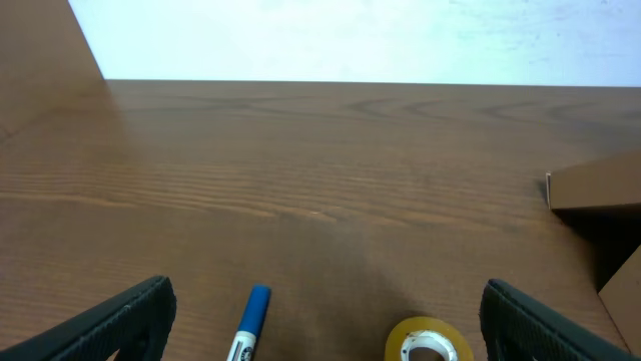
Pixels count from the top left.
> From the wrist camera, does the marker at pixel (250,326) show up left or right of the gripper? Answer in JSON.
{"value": "left"}
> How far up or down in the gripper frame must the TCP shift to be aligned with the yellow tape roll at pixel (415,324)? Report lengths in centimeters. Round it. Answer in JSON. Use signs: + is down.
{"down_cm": 12}
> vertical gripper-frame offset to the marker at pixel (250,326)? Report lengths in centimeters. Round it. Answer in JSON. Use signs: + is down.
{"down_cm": 12}
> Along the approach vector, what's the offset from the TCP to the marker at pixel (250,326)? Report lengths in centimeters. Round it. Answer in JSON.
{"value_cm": 9}
